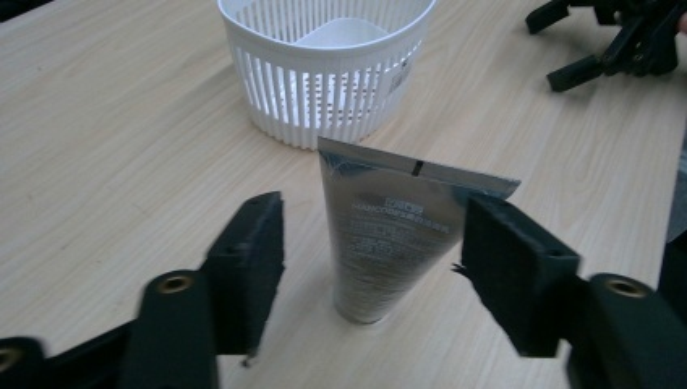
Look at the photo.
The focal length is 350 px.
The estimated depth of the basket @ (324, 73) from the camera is 21.0 centimeters.
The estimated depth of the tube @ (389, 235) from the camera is 12.9 centimeters.
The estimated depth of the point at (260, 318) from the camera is 7.8 centimeters.
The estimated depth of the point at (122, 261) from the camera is 22.6 centimeters.
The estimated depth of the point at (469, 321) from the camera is 22.3 centimeters.
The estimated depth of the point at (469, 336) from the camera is 21.9 centimeters.
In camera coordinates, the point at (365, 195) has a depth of 11.9 centimeters.
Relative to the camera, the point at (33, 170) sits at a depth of 25.7 centimeters.
